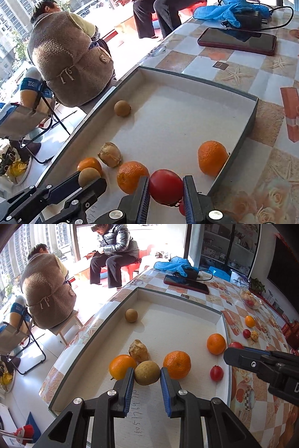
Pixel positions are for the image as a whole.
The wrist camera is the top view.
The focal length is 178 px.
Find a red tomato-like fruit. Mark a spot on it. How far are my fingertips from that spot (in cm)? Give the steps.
Where the fingertips would meet: pixel (168, 184), depth ≈ 12.9 cm
Red tomato-like fruit: pixel (166, 187), depth ≈ 10.7 cm
Forward = object depth - fingertip depth = 10.7 - 12.9 = -2.2 cm
Right of the fingertips ≈ -0.1 cm
Down from the fingertips ≈ -0.4 cm
Straight-line distance = √(forward² + right² + down²) = √((-2.2)² + (-0.1)² + (-0.4)²) = 2.2 cm
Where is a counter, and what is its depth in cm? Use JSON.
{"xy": [274, 129], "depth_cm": 19.1}
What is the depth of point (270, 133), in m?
0.191
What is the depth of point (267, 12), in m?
0.305
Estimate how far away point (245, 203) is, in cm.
16.1
